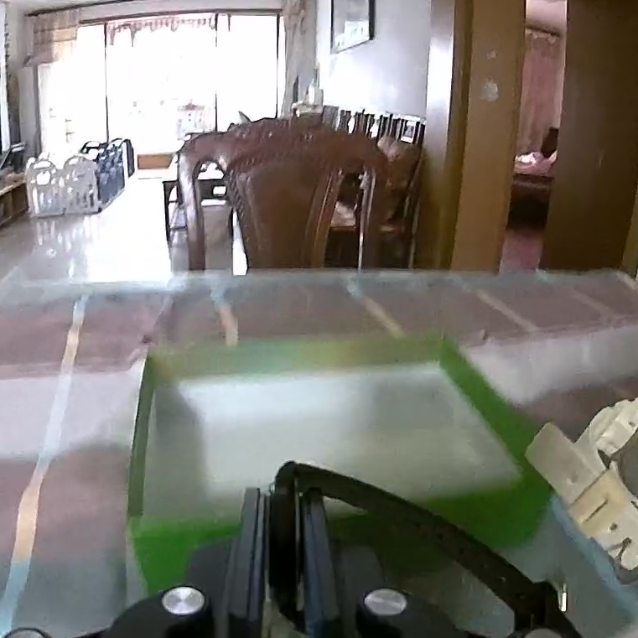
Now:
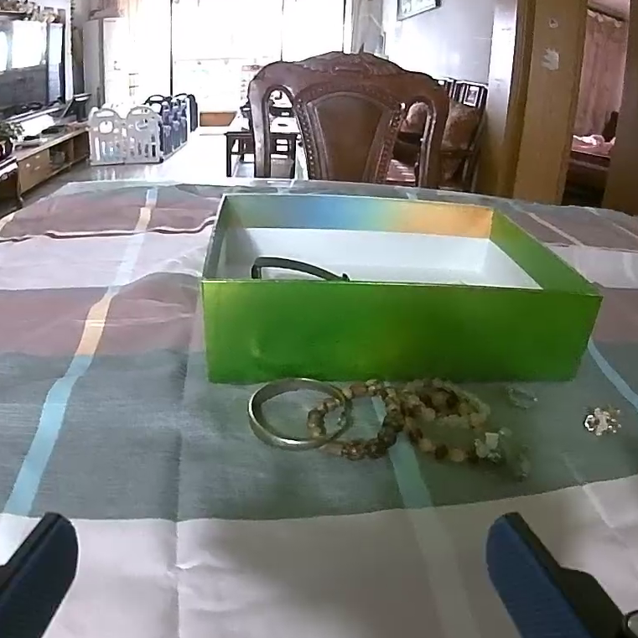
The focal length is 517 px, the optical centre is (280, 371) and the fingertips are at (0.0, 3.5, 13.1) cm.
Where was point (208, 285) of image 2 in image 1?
[133, 517]
